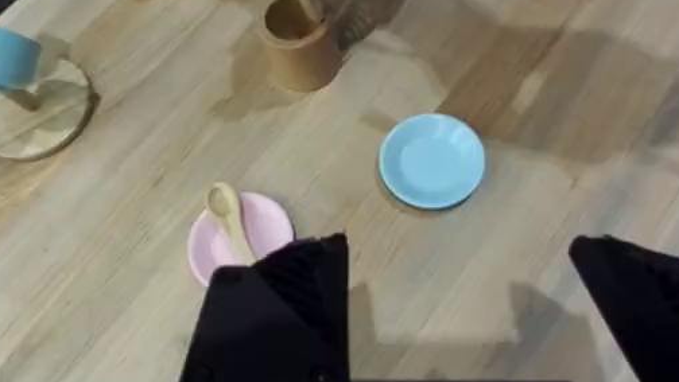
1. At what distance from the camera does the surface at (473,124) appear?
approximately 39.2 centimeters
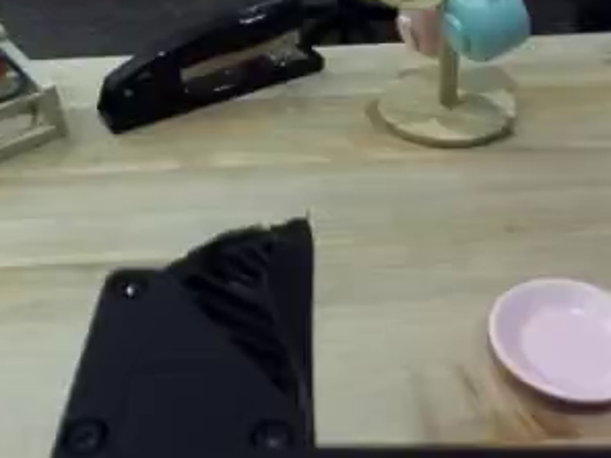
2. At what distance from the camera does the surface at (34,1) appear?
approximately 289.8 centimeters
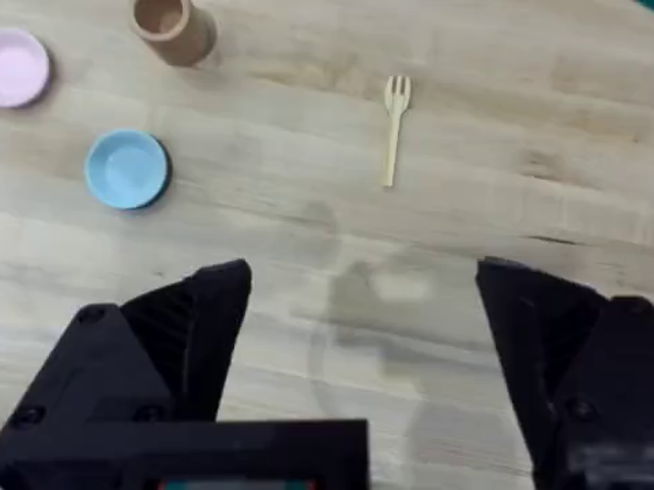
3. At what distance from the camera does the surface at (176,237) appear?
approximately 50.4 centimeters
